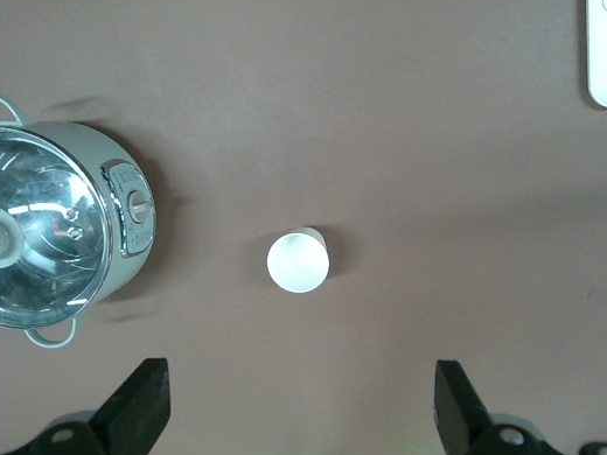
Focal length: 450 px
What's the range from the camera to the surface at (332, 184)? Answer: 622 mm
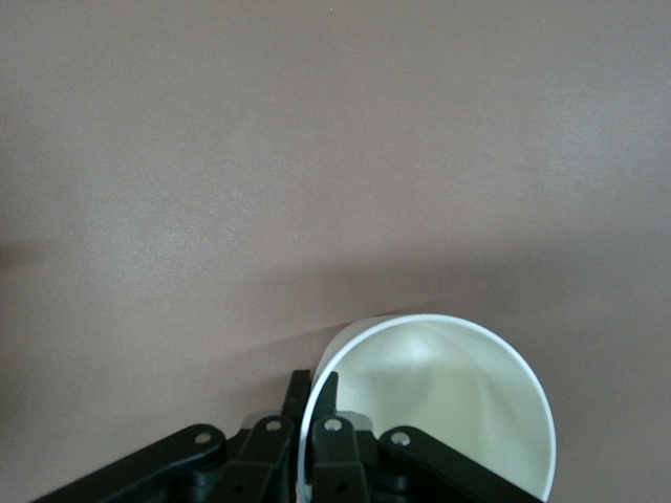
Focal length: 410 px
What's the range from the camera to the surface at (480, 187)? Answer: 206 mm
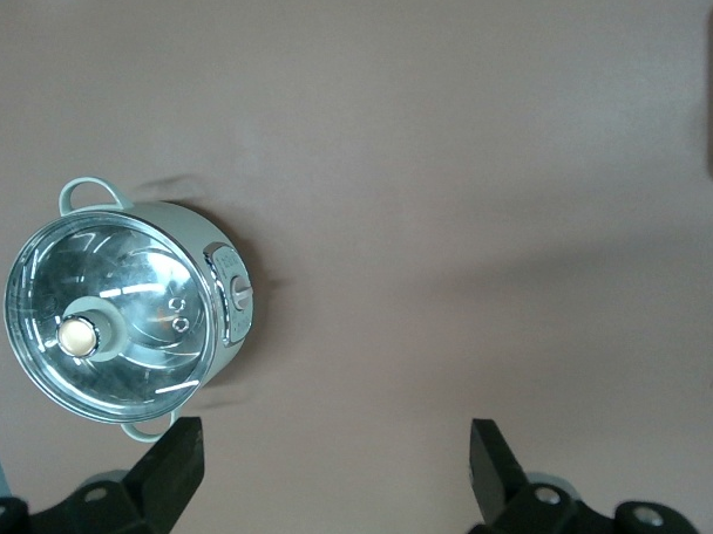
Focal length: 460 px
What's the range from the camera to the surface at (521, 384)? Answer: 607 mm
